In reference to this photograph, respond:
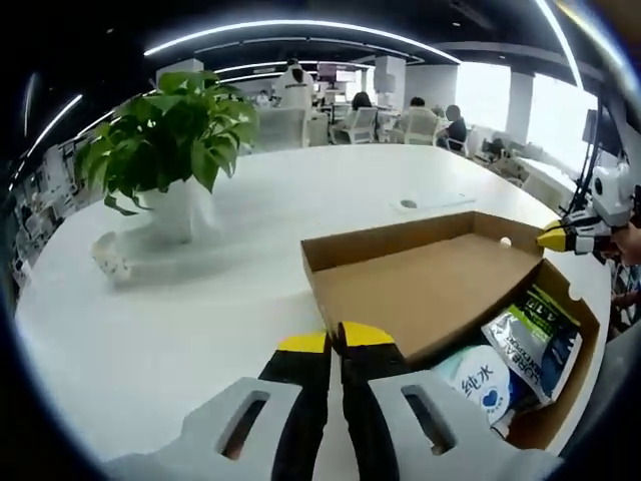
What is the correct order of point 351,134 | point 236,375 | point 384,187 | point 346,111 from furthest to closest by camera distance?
point 346,111 > point 351,134 > point 384,187 > point 236,375

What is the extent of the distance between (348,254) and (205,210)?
0.944ft

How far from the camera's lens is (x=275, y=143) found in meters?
1.631

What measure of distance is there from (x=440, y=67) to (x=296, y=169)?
20.441 ft

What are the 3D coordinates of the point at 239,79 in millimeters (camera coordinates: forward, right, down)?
(4727, -2685, -4590)

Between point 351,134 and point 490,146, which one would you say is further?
point 490,146

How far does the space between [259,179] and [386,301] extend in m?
0.522

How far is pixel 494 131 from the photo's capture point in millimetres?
3129

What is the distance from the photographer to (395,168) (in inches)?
26.06

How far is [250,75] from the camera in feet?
15.642

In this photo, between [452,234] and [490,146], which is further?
[490,146]

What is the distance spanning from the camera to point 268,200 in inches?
18.56

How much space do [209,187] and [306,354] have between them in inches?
9.32

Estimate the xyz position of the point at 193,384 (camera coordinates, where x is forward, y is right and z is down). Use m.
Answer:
(0.151, -0.147, 0.164)

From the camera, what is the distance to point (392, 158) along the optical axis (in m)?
0.764

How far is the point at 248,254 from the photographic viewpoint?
0.326 m

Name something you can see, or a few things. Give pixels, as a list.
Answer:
- brown cardboard shoe box [561, 401]

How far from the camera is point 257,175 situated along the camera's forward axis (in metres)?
0.611
